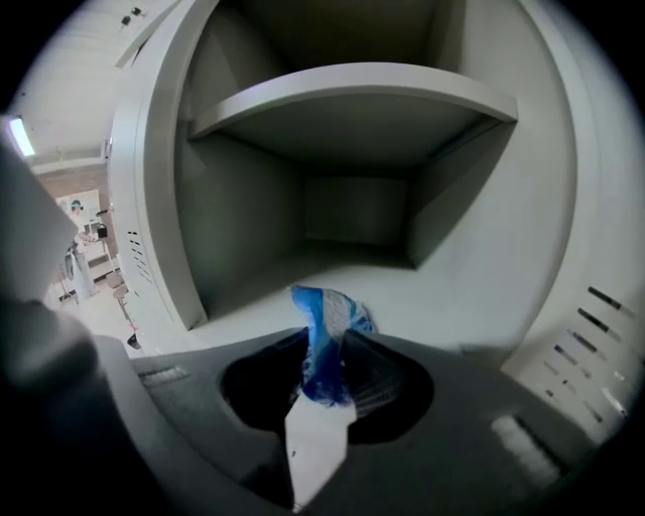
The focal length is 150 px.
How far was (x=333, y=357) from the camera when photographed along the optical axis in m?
0.095

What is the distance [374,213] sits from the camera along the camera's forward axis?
17.02 inches

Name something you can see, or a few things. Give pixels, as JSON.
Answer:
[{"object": "blue packet", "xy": [327, 314]}, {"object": "shelf", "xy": [352, 102]}]

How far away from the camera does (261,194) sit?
25.7cm

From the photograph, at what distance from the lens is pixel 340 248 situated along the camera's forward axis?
0.402m

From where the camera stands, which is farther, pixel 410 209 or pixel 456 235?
pixel 410 209

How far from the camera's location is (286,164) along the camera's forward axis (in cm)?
32.8

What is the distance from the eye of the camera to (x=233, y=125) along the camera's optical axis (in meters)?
0.130

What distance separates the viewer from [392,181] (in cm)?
39.0

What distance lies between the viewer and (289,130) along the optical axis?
6.50 inches

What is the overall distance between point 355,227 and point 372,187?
128 millimetres

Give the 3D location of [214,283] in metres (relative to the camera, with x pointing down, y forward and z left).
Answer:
(0.039, 0.178, 0.148)

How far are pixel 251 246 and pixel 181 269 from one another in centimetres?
14.2

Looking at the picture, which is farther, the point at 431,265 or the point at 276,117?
the point at 431,265

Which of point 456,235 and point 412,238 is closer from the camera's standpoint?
point 456,235

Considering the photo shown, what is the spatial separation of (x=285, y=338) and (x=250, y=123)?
21.7 centimetres

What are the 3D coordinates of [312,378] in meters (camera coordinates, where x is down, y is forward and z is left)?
(0.084, 0.086, 0.008)

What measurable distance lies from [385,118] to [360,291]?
216 millimetres
